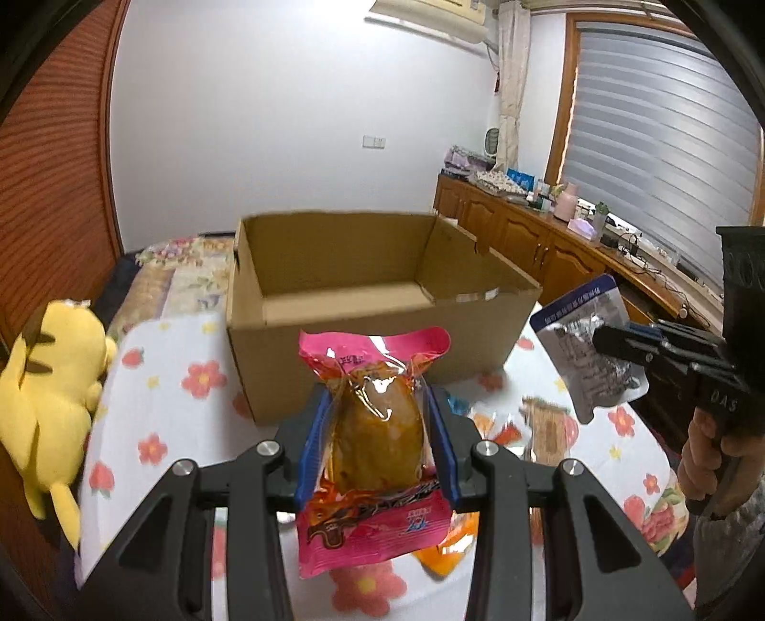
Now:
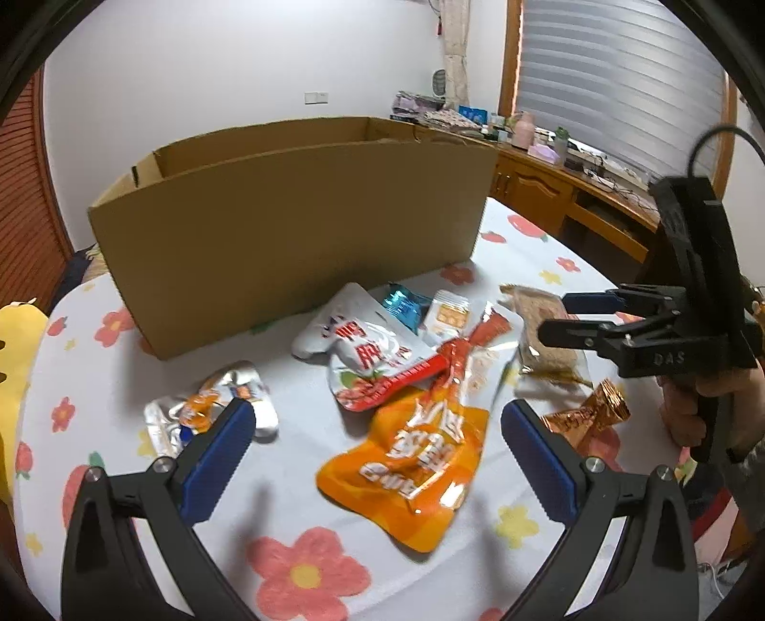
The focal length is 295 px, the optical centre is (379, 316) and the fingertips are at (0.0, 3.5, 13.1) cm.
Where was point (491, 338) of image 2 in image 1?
[507, 442]
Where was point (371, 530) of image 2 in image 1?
[411, 561]
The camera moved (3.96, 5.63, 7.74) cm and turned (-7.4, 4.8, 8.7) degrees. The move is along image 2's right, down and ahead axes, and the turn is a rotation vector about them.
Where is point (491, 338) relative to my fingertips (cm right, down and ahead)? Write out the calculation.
In image 1: (507, 442)
Lens distortion: too large to triangulate
Depth by eye: about 18.7 cm
Right of the camera: about 7.5 cm
Down from the camera: about 1.5 cm
Offset = (right, down, depth) - fingertips = (7.5, 1.5, 18.7) - (0.0, 3.5, 13.1) = (7.5, -2.0, 5.6) cm
Between the fingers? no
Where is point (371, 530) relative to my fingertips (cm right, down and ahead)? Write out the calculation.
In image 1: (411, 561)
Lens distortion: too large to triangulate
Depth by eye: about 11.1 cm
Right of the camera: about -0.4 cm
Down from the camera: about 10.1 cm
Offset = (right, down, depth) - fingertips = (-0.4, 10.1, 11.1) - (0.0, 3.5, 13.1) = (-0.4, 6.6, -2.0) cm
Between the fingers? no
